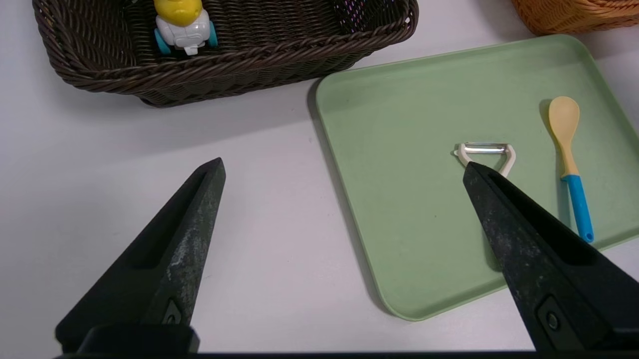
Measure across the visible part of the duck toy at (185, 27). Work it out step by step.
Actual size ≈ 5.3 cm
Edge pixels: (157, 27), (214, 27)
Size in the image = 214 − 157 = 57 px
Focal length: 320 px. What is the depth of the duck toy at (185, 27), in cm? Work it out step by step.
Depth = focal length × actual size / size in the image = 320 × 5.3 / 57 = 29.8 cm
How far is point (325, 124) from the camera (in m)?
0.34
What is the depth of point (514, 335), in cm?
31.2
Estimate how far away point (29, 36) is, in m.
0.34
